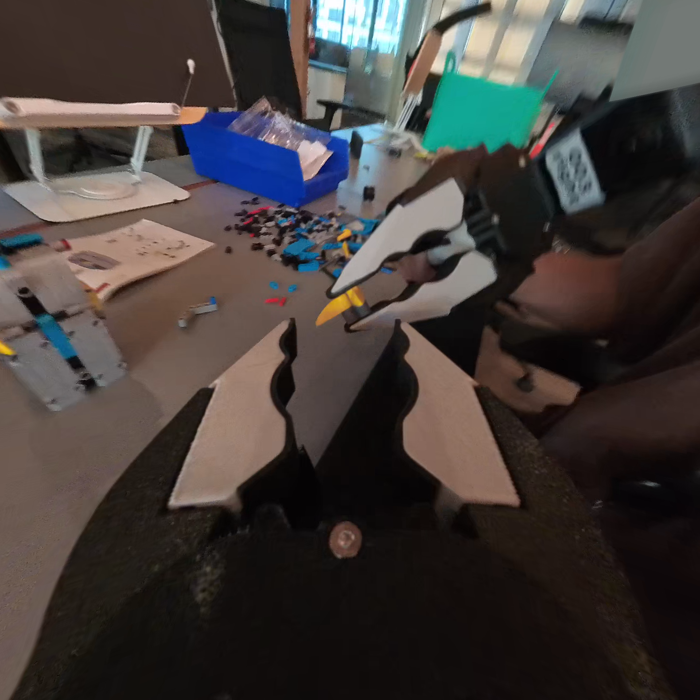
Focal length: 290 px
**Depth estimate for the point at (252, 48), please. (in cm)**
135.5 cm

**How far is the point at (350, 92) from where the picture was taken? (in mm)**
4972 mm

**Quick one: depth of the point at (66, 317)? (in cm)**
20.8 cm

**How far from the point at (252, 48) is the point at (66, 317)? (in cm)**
180.3 cm

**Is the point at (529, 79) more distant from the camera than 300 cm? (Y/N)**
Y

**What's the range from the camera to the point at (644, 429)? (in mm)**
204 mm

